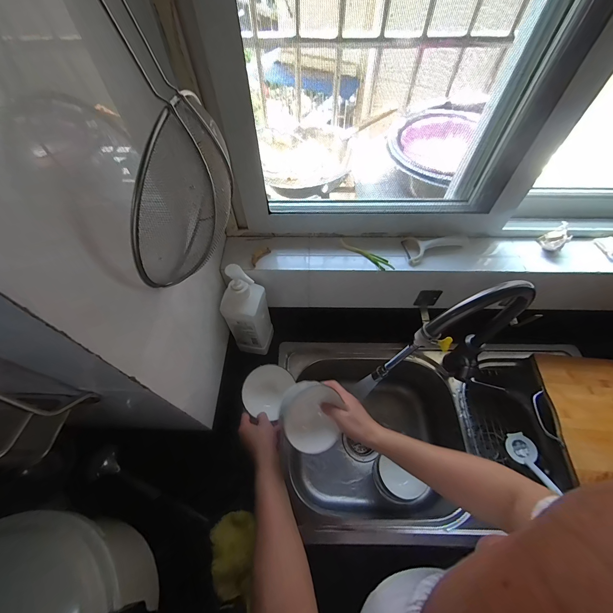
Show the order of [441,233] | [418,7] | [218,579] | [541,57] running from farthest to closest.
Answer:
[418,7], [441,233], [218,579], [541,57]

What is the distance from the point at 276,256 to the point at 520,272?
0.512 meters

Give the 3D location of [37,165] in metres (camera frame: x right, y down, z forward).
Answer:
(-0.701, -0.367, 0.745)

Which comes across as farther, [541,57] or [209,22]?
[541,57]

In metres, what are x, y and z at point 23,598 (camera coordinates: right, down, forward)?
(-0.332, 0.342, 0.335)

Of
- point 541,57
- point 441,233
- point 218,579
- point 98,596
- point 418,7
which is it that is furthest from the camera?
point 418,7

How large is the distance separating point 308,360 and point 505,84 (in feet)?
2.143

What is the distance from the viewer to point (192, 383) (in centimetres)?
58.9

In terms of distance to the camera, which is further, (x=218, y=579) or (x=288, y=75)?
(x=288, y=75)

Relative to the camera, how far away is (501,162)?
520 mm

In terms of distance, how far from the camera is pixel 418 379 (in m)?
0.843

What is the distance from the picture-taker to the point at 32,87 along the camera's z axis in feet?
2.334

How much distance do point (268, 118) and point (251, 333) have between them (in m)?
0.667

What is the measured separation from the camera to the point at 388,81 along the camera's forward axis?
2.668 feet

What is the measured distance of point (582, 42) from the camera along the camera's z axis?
14.85 inches

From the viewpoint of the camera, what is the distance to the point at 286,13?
0.724 m

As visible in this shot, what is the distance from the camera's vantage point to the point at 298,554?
42.4 cm

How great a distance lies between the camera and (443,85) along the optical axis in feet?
2.738

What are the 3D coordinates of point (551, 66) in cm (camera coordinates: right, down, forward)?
(34.9, -34.2, 40.7)

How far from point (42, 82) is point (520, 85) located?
1.062m

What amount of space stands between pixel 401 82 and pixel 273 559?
1.116 meters

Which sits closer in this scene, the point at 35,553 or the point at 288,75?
the point at 35,553

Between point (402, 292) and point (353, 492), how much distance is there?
541 millimetres
